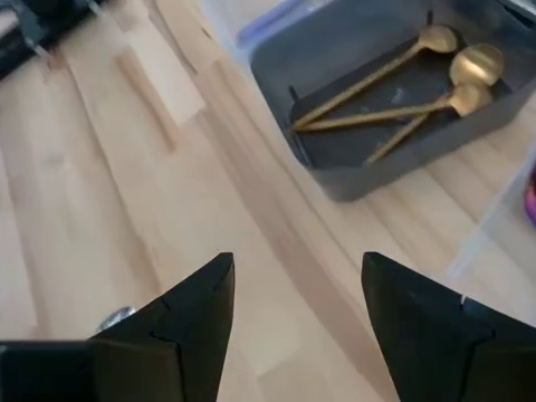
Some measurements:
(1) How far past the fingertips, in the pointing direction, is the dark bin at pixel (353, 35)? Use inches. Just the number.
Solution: 9.7
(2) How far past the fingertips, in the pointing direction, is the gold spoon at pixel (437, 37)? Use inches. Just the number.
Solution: 10.7
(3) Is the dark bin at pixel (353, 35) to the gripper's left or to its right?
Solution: right
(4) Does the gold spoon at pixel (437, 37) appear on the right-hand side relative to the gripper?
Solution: Yes
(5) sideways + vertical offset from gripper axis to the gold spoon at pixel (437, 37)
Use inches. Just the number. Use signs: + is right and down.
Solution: 5.7, -3.3
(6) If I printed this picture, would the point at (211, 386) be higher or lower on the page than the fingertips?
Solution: Lower
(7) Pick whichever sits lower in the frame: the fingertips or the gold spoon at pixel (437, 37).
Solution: The fingertips
